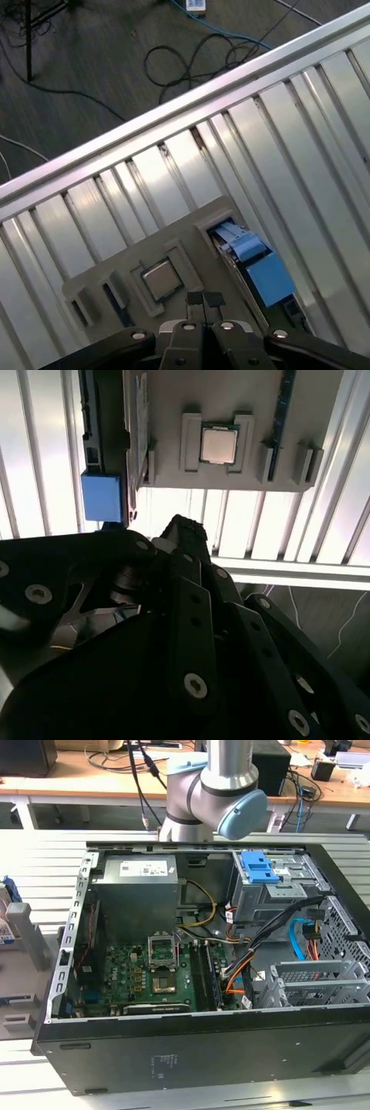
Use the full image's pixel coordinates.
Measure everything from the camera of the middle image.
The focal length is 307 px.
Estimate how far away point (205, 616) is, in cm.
8.8
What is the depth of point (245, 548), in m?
0.368
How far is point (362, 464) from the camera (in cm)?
31.0
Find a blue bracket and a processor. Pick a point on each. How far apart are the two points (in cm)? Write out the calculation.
Blue bracket: at (103, 497), depth ≈ 16.6 cm
Processor: at (220, 445), depth ≈ 28.6 cm
Offset in the image plane ≈ 11.1 cm
Depth offset = 28.6 - 16.6 = 12.0 cm
Total distance = sqrt(offset in the image plane^2 + depth offset^2) = sqrt(11.1^2 + 12.0^2) = 16.3 cm
